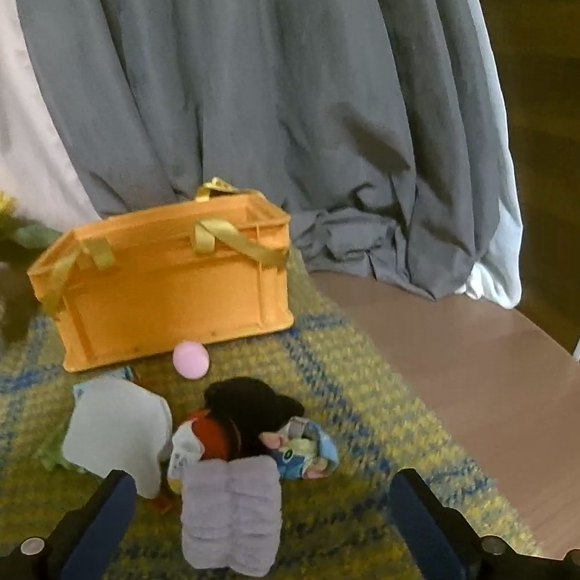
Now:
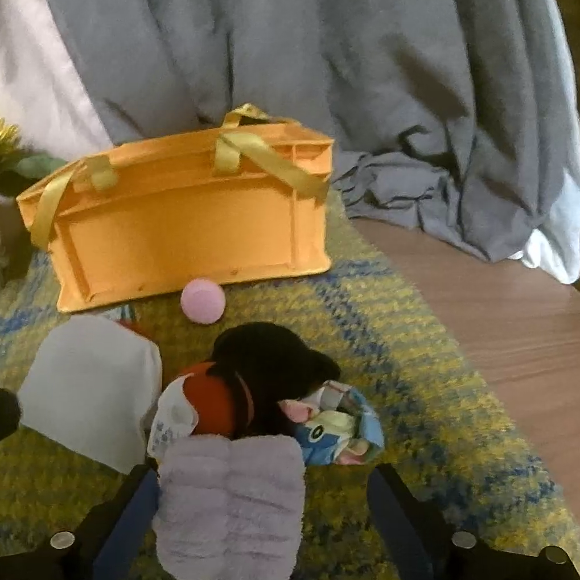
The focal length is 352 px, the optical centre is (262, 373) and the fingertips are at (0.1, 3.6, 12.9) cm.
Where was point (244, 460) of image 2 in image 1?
[239, 472]
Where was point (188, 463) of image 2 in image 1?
[200, 476]
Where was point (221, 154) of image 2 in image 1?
[199, 238]
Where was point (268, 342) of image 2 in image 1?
[246, 393]
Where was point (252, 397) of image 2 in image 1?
[239, 433]
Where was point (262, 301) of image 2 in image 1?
[238, 356]
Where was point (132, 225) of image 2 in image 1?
[128, 297]
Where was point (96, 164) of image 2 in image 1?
[97, 247]
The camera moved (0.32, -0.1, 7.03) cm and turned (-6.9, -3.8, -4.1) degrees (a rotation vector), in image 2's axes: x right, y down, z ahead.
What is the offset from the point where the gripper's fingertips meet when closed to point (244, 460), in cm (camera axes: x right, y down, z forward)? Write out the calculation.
Match in image 1: (239, 472)
Lens distortion: small
With the camera's turn undone = (239, 472) rotated by (6.9, 3.8, 4.1) degrees = (257, 426)
Disparity in y = 426 - 460 = -34 px
Pixels from centre = 426 - 373 = 53 px
Depth = (focal length * move down - pixels from centre * move ahead) / disparity = (352 * (-0.1) - 53 * 7.03) / (-34) = (-35.2 - 372.59) / (-34) = -407.79 / (-34) = 12.0 cm
Right of the camera = (x - centre x) * depth / focal length = (244 - 262) * 12.0 / 352 = -0.6 cm
Down from the camera = (y - centre y) * depth / focal length = (460 - 373) * 12.0 / 352 = 3.0 cm
From the fingertips = (right, down, depth) - fingertips = (-0.6, 3.0, 12.0) - (0.1, 3.6, 12.9) = (-0.7, -0.6, -0.9) cm
Between the fingers? yes
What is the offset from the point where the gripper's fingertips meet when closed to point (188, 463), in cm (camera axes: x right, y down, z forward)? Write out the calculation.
Match in image 1: (200, 476)
Lens distortion: small
With the camera's turn undone = (200, 476) rotated by (6.9, 3.8, 4.1) degrees = (220, 427)
Disparity in y = 427 - 463 = -36 px
Pixels from centre = 427 - 373 = 54 px
Depth = (focal length * move down - pixels from centre * move ahead) / disparity = (352 * (-0.1) - 54 * 7.03) / (-36) = (-35.2 - 379.62) / (-36) = -414.82 / (-36) = 11.5 cm
Right of the camera = (x - centre x) * depth / focal length = (188 - 262) * 11.5 / 352 = -2.4 cm
Down from the camera = (y - centre y) * depth / focal length = (463 - 373) * 11.5 / 352 = 2.9 cm
From the fingertips = (right, down, depth) - fingertips = (-2.4, 2.9, 11.5) - (0.1, 3.6, 12.9) = (-2.5, -0.7, -1.4) cm
Between the fingers? maybe
